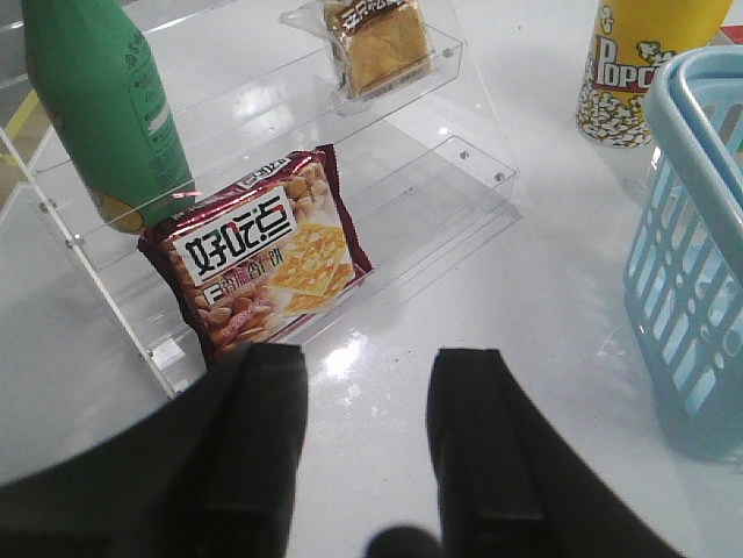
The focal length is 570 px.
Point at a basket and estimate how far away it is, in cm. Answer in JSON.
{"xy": [685, 264], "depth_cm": 34.9}
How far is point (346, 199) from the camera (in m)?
0.548
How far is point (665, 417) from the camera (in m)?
0.395
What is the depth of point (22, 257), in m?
0.509
